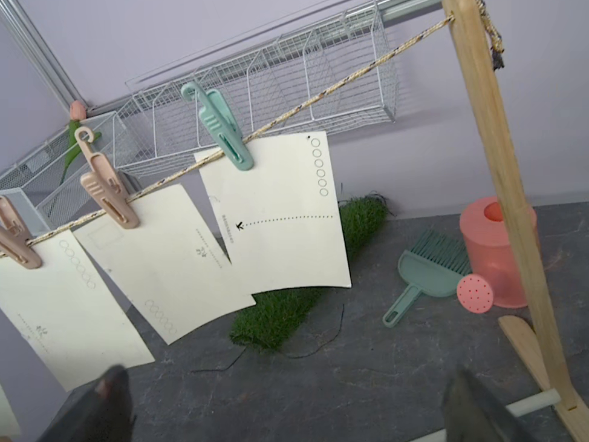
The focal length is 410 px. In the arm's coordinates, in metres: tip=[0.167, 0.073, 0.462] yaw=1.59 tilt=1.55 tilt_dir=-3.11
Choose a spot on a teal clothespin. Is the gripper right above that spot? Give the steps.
Teal clothespin: at (216, 115)
Spot straight below the gripper: below the image
Offset right in the image ≈ -0.047 m
Offset up in the image ≈ 0.193 m
Image right, in the arm's axes = (cos(yaw), sin(yaw)) = (cos(1.59), sin(1.59)) = (-0.019, 1.000)
Image up, in the arm's axes = (-sin(yaw), cos(yaw)) = (-1.000, -0.019)
Move = offset right · image right + offset up · image up = -0.047 · (-0.019, 1.000) + 0.193 · (-1.000, -0.019) = (-0.192, -0.051) m
New position = tip + move = (0.167, 0.073) + (-0.192, -0.051) = (-0.025, 0.022) m
Length of the move = √((-0.192)² + (-0.051)²) = 0.199 m
Lined up (within 0.02 m)? 0.199 ≥ 0.02, so no
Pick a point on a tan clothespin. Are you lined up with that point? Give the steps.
Tan clothespin: at (104, 186)
Spot straight below the gripper: below the image
Offset right in the image ≈ -0.140 m
Offset up in the image ≈ 0.184 m
Image right, in the arm's axes = (cos(yaw), sin(yaw)) = (cos(1.59), sin(1.59)) = (-0.019, 1.000)
Image up, in the arm's axes = (-sin(yaw), cos(yaw)) = (-1.000, -0.019)
Move = offset right · image right + offset up · image up = -0.140 · (-0.019, 1.000) + 0.184 · (-1.000, -0.019) = (-0.181, -0.143) m
New position = tip + move = (0.167, 0.073) + (-0.181, -0.143) = (-0.014, -0.070) m
Length of the move = √((-0.181)² + (-0.143)²) = 0.231 m
Lined up (within 0.02 m)? 0.231 ≥ 0.02, so no
